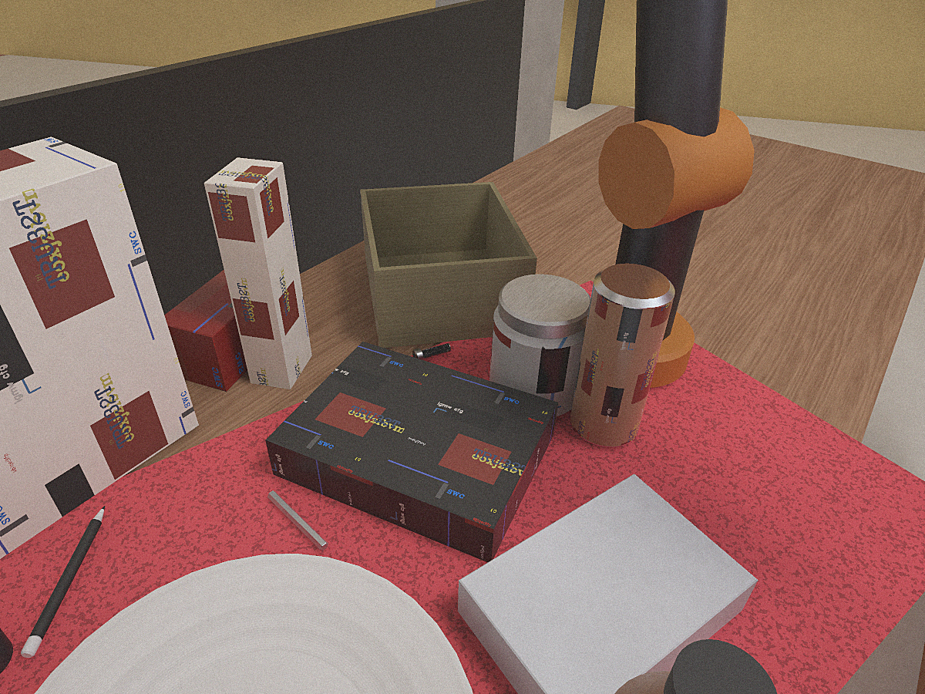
Hey, which is nearer the camera, the jar near (x=539, y=337) or the bolt near (x=431, y=352)?
Options: the jar | the bolt
=> the jar
How far are the box near (x=418, y=446) and the spot at pixel (x=294, y=640) from each other?
Options: 13.8 centimetres | 8.0 centimetres | 24.0 centimetres
=> 13.8 centimetres
I'm trying to tell which is farther from the camera, the box near (x=418, y=446) or the spot at pixel (x=294, y=640).
Options: the box near (x=418, y=446) | the spot at pixel (x=294, y=640)
=> the box near (x=418, y=446)
how far the pen near (x=62, y=587) from the jar near (x=539, y=337)
Options: 33.7 centimetres | 126.5 centimetres | 65.3 centimetres
=> 33.7 centimetres
farther from camera: the spot at pixel (x=723, y=82) than the pen near (x=62, y=587)?
Options: Yes | No
=> Yes
From where the camera stands, is the spot at pixel (x=852, y=51) or the spot at pixel (x=509, y=659) closer?
Options: the spot at pixel (x=852, y=51) | the spot at pixel (x=509, y=659)
=> the spot at pixel (x=509, y=659)
For this image, determine the depth of the spot at pixel (x=539, y=569).
Options: 51.9 centimetres | 25.6 centimetres | 36.4 centimetres | 74.0 centimetres
=> 36.4 centimetres
